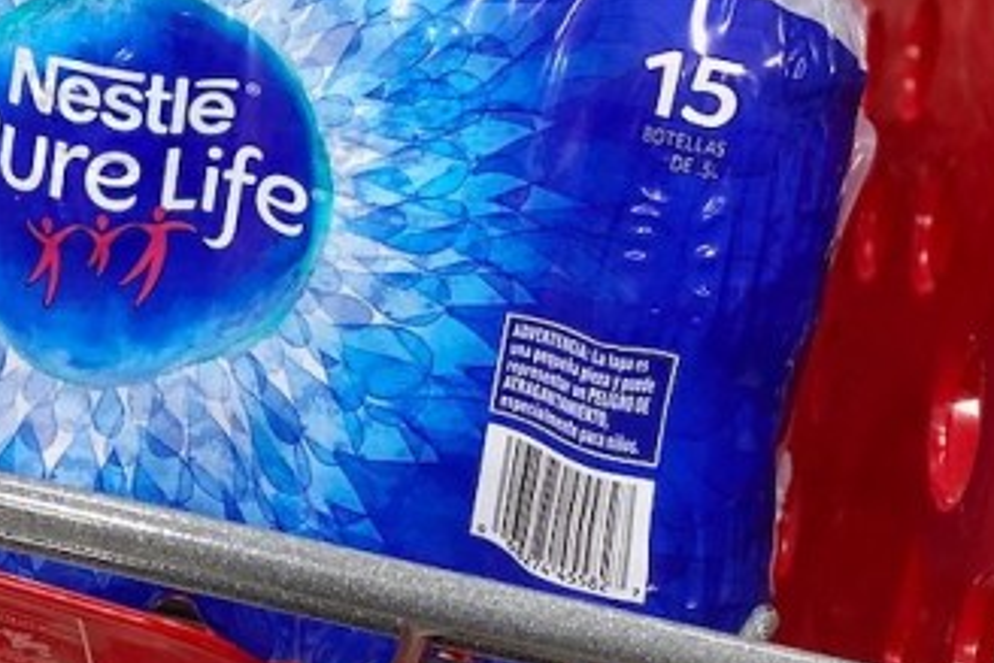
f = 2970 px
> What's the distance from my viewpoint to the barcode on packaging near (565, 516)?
approx. 66.5 centimetres
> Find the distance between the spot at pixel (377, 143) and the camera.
approx. 69.4 centimetres
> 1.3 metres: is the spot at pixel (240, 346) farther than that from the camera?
no
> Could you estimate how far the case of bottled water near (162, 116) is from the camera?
approx. 69.0 centimetres
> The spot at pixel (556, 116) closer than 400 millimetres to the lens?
no
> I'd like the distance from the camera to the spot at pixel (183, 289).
approx. 69.3 centimetres
